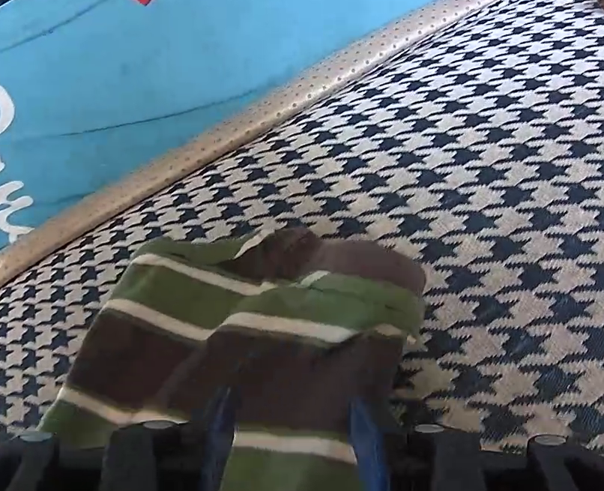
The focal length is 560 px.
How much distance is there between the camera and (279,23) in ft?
1.366

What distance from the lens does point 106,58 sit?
15.33 inches

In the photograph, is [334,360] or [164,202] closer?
[334,360]

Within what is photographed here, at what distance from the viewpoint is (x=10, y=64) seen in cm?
37.0

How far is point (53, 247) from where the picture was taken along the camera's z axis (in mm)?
384

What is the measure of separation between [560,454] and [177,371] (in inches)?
6.93

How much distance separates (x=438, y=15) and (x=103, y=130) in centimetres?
28.3

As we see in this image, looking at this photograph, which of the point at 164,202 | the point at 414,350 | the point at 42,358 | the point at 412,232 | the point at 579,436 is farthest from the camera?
the point at 164,202

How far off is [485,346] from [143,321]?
14.8 centimetres

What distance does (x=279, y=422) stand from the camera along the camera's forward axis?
19.2 centimetres

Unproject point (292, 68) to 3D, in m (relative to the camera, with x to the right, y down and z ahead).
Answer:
(-0.007, -0.140, 0.427)

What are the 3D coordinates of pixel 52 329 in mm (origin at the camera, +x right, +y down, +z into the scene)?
(-153, 51, 317)

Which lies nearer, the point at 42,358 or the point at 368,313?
the point at 368,313

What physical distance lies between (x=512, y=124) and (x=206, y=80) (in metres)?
0.231

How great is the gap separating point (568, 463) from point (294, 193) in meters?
0.263

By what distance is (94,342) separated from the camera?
0.778 feet

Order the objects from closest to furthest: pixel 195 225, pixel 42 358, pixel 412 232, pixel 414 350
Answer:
pixel 414 350
pixel 412 232
pixel 42 358
pixel 195 225

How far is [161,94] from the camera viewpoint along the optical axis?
1.335 ft

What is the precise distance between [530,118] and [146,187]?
0.262m

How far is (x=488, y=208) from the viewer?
26.4 cm

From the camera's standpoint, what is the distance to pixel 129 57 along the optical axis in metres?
0.394

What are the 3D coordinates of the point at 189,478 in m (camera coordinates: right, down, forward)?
(-0.019, 0.039, 0.088)

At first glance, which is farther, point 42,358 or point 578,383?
point 42,358
